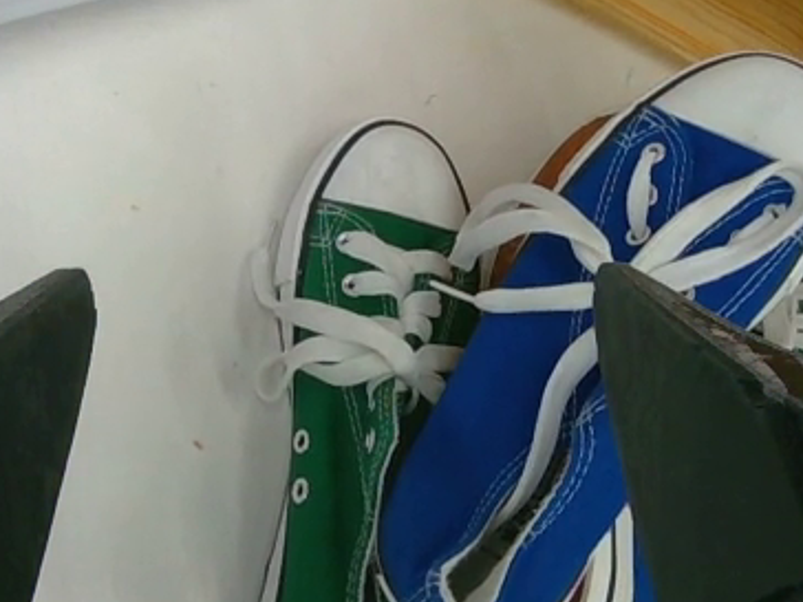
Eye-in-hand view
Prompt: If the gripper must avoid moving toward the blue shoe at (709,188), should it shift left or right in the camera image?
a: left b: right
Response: a

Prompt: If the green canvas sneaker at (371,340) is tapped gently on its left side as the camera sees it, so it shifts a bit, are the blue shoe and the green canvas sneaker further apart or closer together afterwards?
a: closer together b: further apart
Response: a

